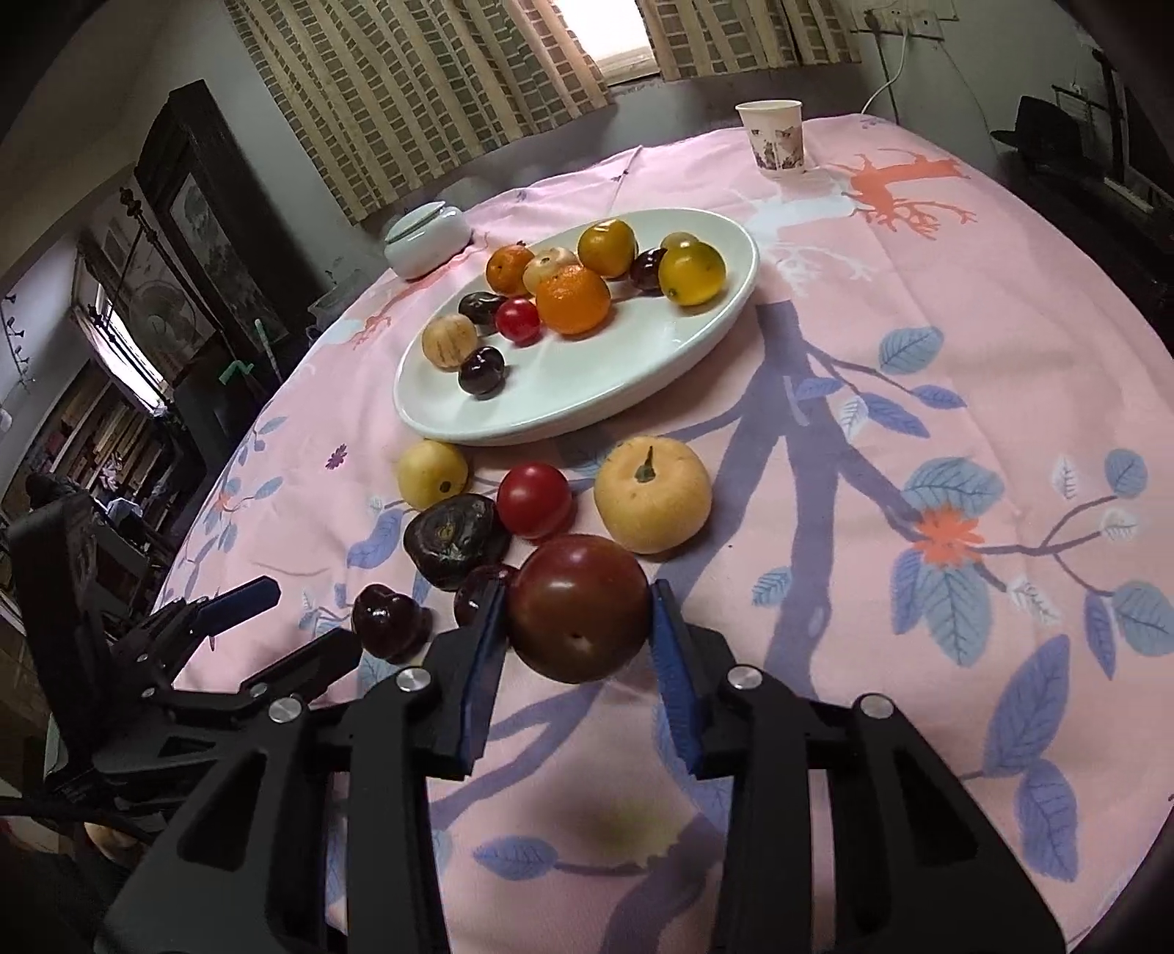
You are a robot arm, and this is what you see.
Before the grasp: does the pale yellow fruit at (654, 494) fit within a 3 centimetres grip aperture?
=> no
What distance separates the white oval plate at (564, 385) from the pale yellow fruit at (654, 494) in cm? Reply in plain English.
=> It comes to 12.1 centimetres.
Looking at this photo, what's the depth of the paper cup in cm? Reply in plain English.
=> Looks like 31.7 centimetres.
